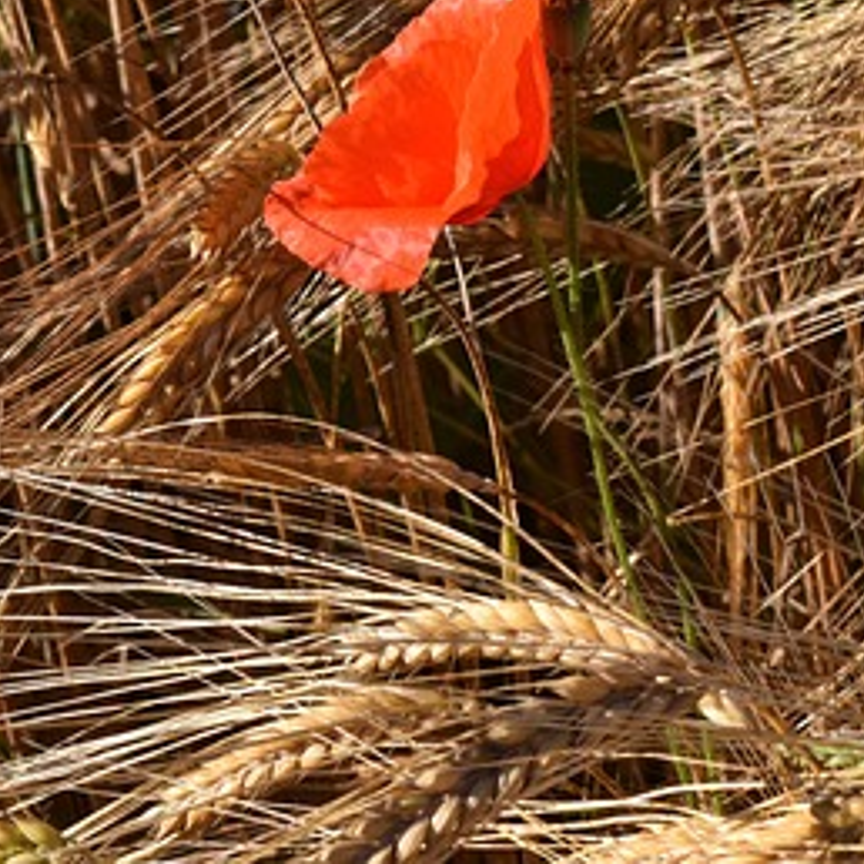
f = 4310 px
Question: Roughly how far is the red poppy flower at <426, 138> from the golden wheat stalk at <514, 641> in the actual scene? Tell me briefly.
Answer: About 5.2 in apart.

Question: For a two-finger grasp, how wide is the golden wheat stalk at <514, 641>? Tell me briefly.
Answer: Around 0.4 in, I'd say.

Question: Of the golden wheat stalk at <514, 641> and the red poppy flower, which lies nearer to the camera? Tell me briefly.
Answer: The golden wheat stalk, I think.

